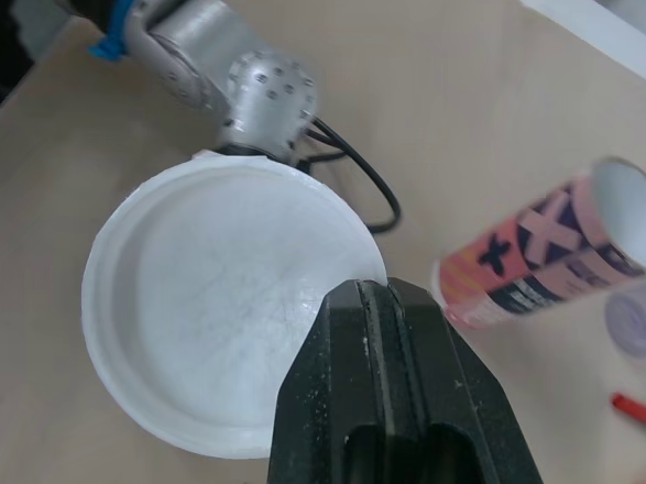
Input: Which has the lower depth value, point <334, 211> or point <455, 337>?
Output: point <455, 337>
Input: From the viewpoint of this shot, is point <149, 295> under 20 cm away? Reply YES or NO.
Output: YES
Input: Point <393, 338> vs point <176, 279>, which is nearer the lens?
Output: point <393, 338>
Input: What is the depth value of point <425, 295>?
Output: 7.8 cm
